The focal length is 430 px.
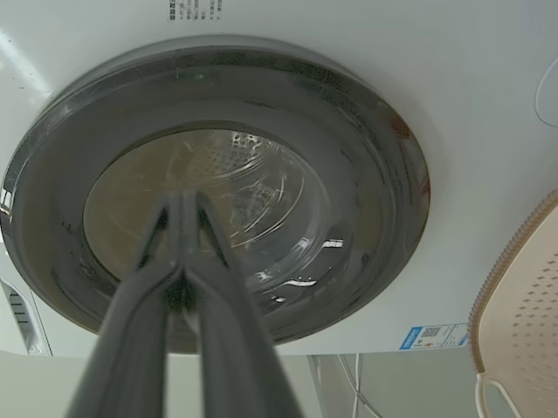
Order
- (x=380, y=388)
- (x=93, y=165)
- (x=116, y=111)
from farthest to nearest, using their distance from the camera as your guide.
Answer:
1. (x=380, y=388)
2. (x=93, y=165)
3. (x=116, y=111)

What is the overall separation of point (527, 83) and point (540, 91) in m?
0.02

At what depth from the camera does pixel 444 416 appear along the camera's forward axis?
38.06 inches

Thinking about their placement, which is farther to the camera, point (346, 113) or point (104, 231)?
point (104, 231)

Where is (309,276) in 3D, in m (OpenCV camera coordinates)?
(0.037, 0.091, 0.621)

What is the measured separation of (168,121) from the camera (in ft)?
1.32

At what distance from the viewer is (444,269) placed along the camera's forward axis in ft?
2.21

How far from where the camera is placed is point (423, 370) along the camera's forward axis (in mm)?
1035

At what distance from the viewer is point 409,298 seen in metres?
0.70

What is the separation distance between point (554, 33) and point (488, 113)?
0.09 m

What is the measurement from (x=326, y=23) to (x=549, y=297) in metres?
0.43

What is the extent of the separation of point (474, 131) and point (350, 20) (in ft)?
0.67

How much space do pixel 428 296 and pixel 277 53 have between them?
484mm

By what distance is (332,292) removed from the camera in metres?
0.62

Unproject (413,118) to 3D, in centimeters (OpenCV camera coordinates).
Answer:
(13.6, -9.6, 49.0)

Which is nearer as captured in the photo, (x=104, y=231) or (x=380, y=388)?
(x=104, y=231)

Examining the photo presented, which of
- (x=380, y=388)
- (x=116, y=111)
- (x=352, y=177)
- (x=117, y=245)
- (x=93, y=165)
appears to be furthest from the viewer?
(x=380, y=388)

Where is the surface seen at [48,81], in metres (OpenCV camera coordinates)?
(-0.218, -0.122, 0.371)

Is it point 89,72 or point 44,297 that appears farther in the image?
point 44,297

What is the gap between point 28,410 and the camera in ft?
3.70

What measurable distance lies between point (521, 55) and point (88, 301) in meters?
0.57

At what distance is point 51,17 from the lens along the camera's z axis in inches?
13.16

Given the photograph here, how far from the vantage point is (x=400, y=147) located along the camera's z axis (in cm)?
45.7
